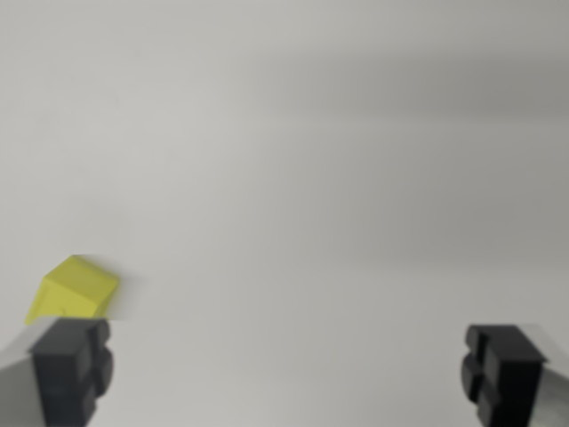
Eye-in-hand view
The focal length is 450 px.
Input: Could you estimate how far the plain pale grey bench seen at (293, 133) is from the camera, in mm? A rough figure will do. Format: JSON
Output: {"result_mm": 422}
Input: Estimate the camera's range to the point at (106, 280). I need it in mm. A rough figure will do. Format: JSON
Output: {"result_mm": 451}
Input: Tell me the distance from the viewpoint to the point at (525, 259). I need it in mm. A rough figure will do. Format: JSON
Output: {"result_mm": 449}
